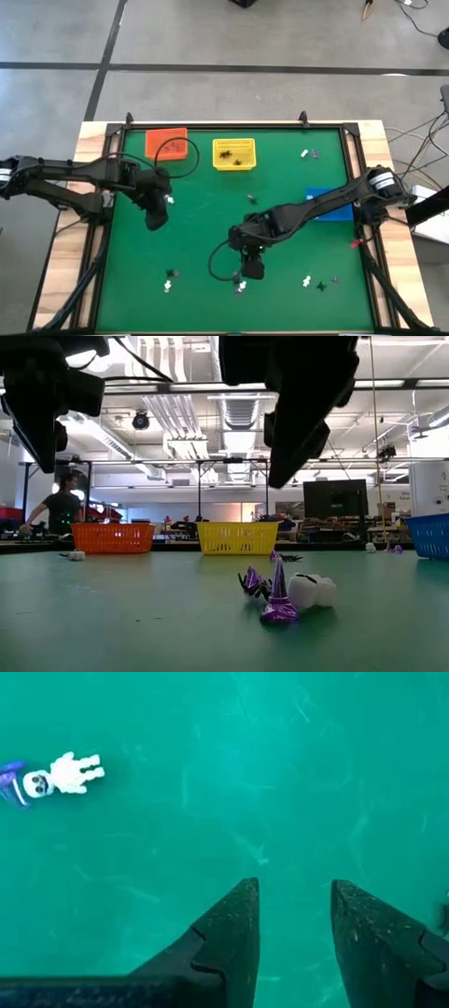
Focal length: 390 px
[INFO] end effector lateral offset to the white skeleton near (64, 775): 10.3 cm left
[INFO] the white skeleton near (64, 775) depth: 18.1 cm
